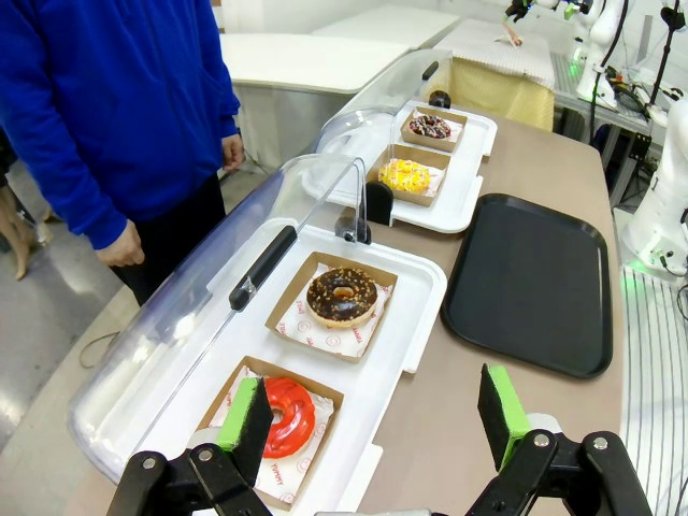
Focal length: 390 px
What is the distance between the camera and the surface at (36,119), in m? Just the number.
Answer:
0.450
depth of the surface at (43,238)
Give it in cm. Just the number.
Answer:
197.5
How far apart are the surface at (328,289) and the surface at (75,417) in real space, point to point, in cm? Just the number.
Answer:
36.8
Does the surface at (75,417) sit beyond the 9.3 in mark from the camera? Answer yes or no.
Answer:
yes
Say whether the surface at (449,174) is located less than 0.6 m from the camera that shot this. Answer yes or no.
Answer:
no
